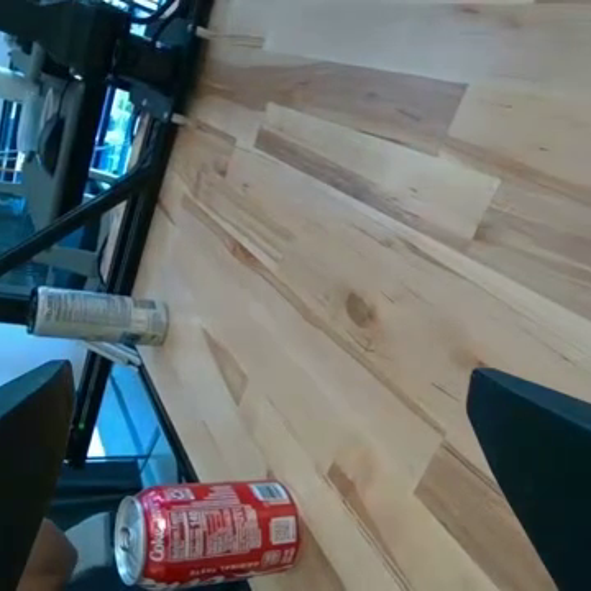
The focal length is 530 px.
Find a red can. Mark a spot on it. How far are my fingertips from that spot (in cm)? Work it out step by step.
Where the fingertips would meet: at (282, 387), depth ≈ 10.9 cm
Red can: at (202, 534), depth ≈ 34.6 cm
Ahead = object depth - fingertip depth = 34.6 - 10.9 = 23.7 cm
Right of the fingertips ≈ -2.9 cm
Down from the fingertips ≈ 13.7 cm
Distance = sqrt(ahead^2 + right^2 + down^2) = sqrt(23.7^2 + (-2.9)^2 + 13.7^2) = 27.5 cm
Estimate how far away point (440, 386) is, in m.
0.299
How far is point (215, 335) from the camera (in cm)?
54.9
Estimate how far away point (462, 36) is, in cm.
31.5
